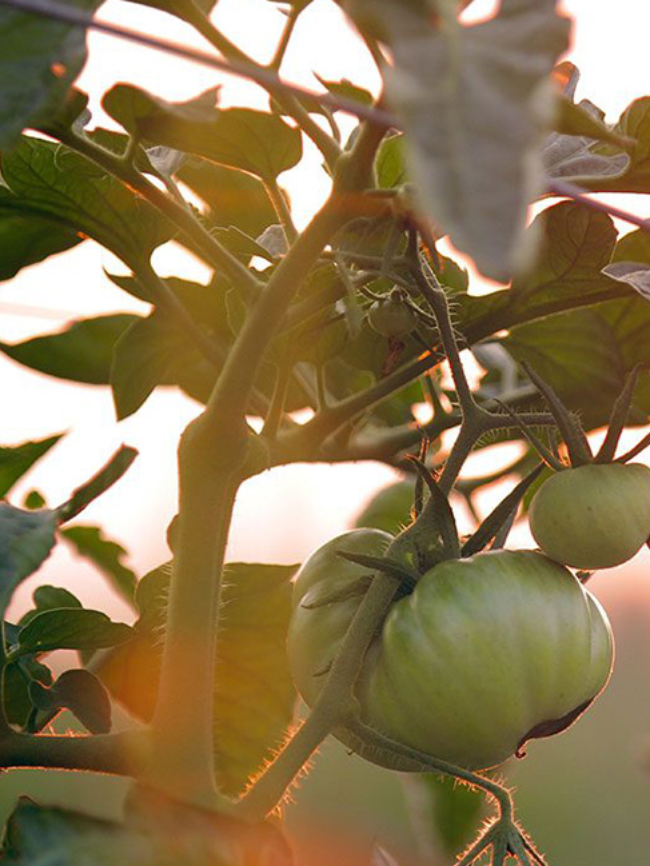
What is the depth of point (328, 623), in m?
1.26
